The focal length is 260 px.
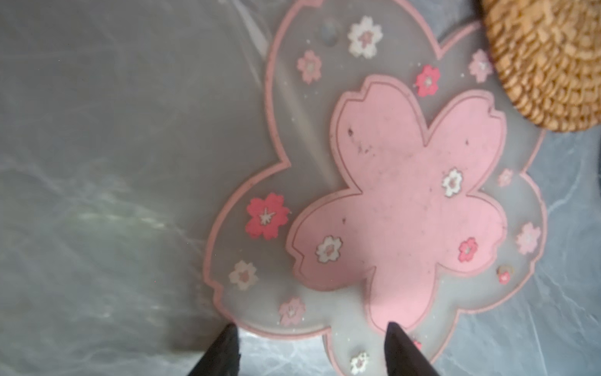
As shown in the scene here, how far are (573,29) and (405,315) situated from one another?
0.130 metres

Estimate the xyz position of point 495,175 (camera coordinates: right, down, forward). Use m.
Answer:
(0.087, -0.005, 0.110)

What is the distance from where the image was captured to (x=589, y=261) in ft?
0.450

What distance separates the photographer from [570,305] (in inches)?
5.58

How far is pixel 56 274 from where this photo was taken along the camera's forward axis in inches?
3.19

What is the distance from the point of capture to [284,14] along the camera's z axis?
0.080 metres

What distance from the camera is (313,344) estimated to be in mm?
106

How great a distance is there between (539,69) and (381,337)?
12.3 cm

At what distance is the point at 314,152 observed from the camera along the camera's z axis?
0.090 meters

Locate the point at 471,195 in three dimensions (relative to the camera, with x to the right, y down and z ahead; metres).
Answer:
(0.075, 0.003, 0.109)

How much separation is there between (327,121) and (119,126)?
62 mm

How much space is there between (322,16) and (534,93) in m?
0.090

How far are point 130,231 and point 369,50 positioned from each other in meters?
0.095

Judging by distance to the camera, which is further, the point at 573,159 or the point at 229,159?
the point at 573,159

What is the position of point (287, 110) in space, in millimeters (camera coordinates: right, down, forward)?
(-4, -24, 85)

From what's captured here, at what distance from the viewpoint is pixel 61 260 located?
8.0 centimetres

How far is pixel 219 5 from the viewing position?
0.076m

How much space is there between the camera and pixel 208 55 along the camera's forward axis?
0.078 meters

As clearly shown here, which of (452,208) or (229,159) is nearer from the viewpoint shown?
(229,159)

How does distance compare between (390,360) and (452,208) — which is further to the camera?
(452,208)

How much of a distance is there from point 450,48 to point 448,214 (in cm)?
6.1
